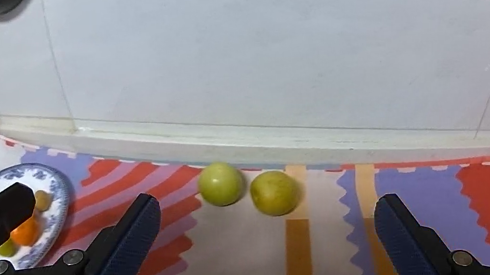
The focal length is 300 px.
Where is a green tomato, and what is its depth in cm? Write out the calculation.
Pixel: (219, 183)
Endpoints: (198, 184), (245, 184)
Size in the image = 245 - 198 = 47 px
Real size ≈ 5.2 cm
Distance from the camera = focal length × real size / size in the image = 300 × 5.2 / 47 = 33.2 cm
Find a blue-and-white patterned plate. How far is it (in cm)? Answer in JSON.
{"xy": [34, 175], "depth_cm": 32.5}
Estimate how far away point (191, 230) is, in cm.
28.9
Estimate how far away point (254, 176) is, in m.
0.351
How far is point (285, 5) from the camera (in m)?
0.277
